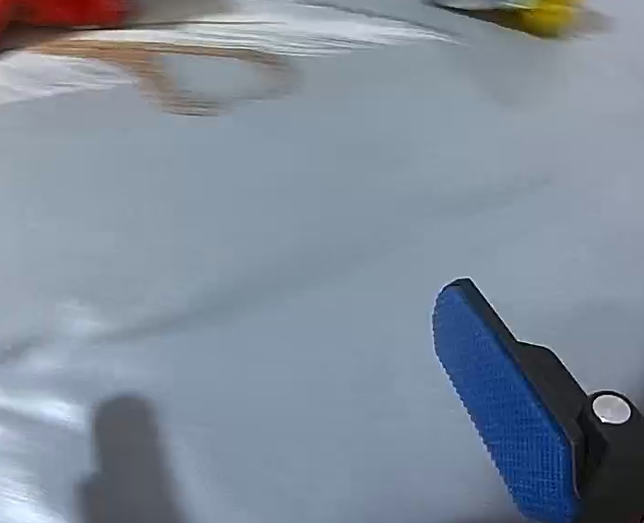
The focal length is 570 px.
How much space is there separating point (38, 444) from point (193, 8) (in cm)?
22.8

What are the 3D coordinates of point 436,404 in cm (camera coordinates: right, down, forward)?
(3.0, 3.7, 14.2)

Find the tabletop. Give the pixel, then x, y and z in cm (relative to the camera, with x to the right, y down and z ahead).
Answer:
(203, 203), at (-3.8, -1.9, 18.1)

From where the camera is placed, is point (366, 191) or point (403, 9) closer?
point (366, 191)

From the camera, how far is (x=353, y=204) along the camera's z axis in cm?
18.5

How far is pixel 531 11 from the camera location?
0.26 metres

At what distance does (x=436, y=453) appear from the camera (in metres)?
0.13

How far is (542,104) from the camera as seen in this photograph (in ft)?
0.74

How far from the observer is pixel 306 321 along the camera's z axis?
15.6 centimetres

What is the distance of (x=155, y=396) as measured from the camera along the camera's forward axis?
137 millimetres

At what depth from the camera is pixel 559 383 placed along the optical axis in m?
0.09

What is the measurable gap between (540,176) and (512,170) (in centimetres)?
1.1

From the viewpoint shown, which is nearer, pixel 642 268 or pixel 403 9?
pixel 642 268

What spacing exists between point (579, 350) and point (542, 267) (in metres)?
0.03

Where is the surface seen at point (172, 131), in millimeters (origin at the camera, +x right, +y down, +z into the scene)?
(-55, -48, 203)

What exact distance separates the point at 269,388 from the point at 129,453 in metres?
0.04

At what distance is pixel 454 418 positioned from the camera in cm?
14.0

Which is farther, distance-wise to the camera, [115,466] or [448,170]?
[448,170]
